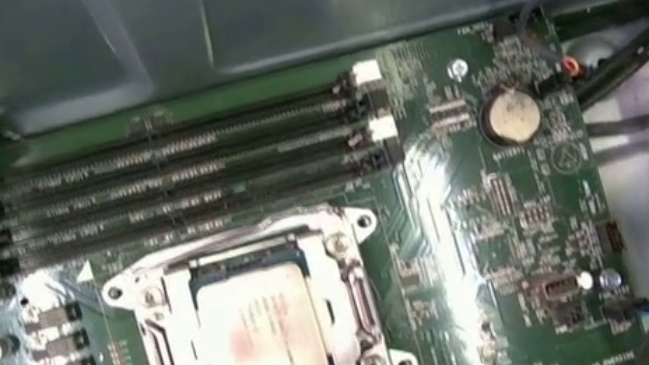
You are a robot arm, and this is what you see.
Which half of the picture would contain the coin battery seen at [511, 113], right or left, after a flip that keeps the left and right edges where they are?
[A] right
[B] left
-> [A] right
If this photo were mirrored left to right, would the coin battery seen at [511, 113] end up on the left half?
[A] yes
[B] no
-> [A] yes
